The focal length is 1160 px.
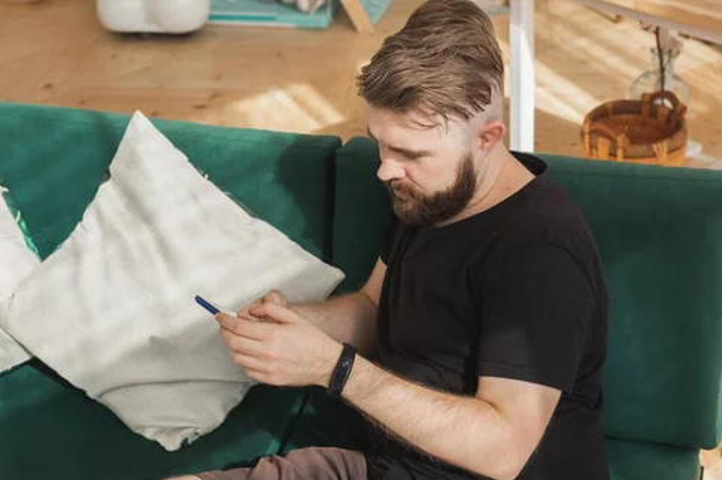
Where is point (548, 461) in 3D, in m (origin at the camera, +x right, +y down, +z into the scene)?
(0.28, 0.33, 1.74)

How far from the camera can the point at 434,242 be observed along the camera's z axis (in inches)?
71.5

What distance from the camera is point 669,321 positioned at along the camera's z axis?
6.27ft

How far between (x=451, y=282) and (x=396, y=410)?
0.23 meters

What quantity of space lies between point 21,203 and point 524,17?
1.34 meters

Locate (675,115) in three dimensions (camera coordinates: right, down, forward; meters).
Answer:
(0.82, -0.32, 3.01)

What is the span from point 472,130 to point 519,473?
20.2 inches

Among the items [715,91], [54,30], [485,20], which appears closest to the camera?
[485,20]

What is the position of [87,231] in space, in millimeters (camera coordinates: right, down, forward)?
(-542, -16, 2306)

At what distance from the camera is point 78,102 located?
4.22 meters

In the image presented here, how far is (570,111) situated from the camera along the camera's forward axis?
12.8 feet

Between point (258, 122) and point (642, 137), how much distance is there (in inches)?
57.1

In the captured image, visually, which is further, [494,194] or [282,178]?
[282,178]

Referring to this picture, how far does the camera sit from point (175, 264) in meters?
2.19

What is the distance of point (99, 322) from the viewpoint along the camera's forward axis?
2.21 metres

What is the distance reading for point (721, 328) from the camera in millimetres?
1886

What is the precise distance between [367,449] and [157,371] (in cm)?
47

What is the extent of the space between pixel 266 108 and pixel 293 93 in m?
0.14

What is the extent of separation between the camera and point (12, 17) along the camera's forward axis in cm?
503

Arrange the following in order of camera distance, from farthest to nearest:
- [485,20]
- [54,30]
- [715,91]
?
1. [54,30]
2. [715,91]
3. [485,20]

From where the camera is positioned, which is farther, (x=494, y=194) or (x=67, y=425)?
(x=67, y=425)

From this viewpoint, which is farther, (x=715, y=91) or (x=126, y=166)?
(x=715, y=91)

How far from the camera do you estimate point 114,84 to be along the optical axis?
4.34 m
